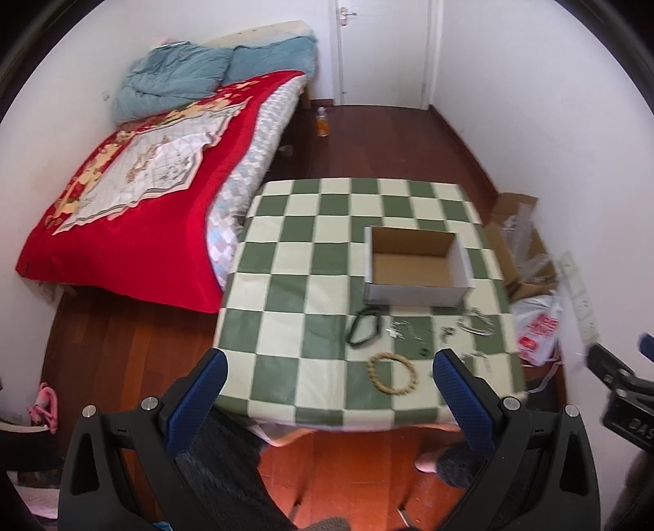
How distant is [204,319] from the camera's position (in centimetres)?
90.3

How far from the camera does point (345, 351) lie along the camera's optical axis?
395 millimetres

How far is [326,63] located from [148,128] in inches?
62.74

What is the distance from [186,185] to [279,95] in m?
0.880

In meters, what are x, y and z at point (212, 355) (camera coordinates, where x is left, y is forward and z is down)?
(0.050, 0.097, 0.034)

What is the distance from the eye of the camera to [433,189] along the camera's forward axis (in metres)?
0.602

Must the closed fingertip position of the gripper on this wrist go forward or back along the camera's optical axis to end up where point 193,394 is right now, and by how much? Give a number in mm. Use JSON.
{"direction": "back", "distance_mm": 57}

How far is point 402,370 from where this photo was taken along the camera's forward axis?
1.221 ft

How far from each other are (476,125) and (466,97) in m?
0.270

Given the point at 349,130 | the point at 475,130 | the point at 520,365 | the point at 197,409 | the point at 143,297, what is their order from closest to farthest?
the point at 197,409 < the point at 520,365 < the point at 143,297 < the point at 475,130 < the point at 349,130

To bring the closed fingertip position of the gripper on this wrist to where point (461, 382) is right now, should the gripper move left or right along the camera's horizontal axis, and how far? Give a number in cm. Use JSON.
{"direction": "right", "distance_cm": 5.2}

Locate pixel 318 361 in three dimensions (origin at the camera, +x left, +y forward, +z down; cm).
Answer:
(1.7, 38.8, 13.6)

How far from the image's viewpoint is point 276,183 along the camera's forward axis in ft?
2.100

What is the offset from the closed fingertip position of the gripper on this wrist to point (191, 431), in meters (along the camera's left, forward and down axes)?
(0.049, -0.063, 0.021)

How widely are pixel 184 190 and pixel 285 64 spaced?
5.347ft

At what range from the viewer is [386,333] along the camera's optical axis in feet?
1.339

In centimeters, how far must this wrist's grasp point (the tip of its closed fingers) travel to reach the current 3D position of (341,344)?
28.3

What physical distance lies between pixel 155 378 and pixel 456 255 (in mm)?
1094

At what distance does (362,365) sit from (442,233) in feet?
0.913

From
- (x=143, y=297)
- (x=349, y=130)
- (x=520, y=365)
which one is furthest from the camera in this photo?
(x=349, y=130)

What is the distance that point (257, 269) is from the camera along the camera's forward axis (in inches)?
19.26

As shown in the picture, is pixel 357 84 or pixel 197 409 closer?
pixel 197 409

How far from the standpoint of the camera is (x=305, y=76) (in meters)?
1.431

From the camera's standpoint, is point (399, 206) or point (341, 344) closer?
point (341, 344)

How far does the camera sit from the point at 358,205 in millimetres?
575

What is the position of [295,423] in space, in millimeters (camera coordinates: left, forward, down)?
(52, 339, 227)

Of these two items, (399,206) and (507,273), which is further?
(507,273)
